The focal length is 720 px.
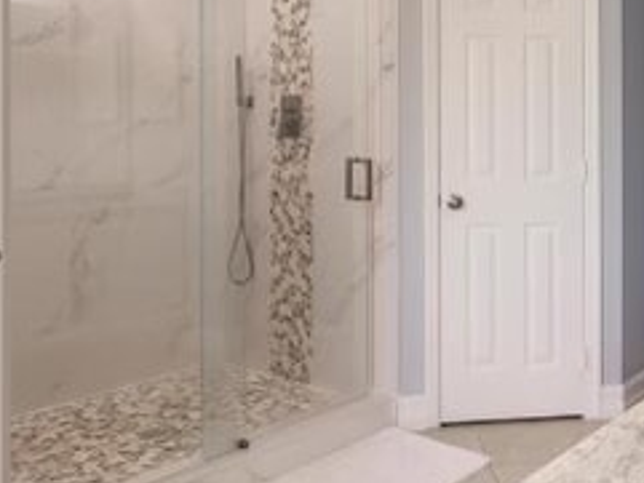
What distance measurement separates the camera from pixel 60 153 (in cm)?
297

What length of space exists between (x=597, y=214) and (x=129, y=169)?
187 cm

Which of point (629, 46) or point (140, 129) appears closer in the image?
point (629, 46)

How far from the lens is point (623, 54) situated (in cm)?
251

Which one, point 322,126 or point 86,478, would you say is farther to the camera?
point 322,126

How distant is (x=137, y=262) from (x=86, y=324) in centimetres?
29

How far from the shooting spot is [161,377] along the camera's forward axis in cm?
314

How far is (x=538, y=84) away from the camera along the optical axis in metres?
2.55

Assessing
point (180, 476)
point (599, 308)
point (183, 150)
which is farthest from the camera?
point (183, 150)

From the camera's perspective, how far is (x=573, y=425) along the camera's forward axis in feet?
8.73

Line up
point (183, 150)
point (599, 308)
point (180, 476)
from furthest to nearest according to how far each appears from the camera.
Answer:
point (183, 150) → point (599, 308) → point (180, 476)

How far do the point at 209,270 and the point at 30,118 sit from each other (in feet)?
2.77

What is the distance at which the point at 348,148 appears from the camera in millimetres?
2780

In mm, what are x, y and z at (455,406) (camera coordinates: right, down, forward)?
(518, 605, 2725)

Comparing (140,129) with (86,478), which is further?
(140,129)

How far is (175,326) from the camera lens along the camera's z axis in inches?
125

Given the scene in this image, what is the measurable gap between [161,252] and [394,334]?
1.07 m

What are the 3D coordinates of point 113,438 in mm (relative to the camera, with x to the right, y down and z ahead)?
(-623, 611, 2630)

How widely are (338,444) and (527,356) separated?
76cm

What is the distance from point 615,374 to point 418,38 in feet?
4.91

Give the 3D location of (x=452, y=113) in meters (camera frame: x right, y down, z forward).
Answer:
(0.49, -0.48, 2.59)

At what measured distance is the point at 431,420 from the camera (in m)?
2.72

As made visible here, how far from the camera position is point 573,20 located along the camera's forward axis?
2.50m
